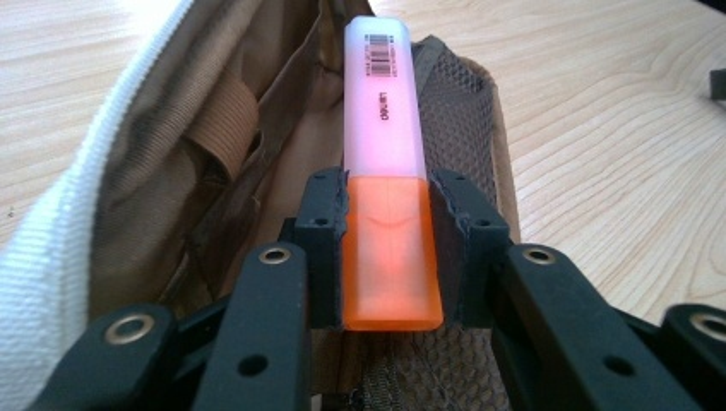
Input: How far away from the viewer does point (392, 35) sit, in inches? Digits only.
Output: 4.9
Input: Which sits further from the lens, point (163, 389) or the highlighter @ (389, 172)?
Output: highlighter @ (389, 172)
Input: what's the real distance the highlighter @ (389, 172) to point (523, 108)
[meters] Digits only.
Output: 0.207
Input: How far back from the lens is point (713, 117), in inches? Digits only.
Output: 11.1
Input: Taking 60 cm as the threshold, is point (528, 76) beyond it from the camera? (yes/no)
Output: no
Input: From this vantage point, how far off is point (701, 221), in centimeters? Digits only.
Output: 21.6
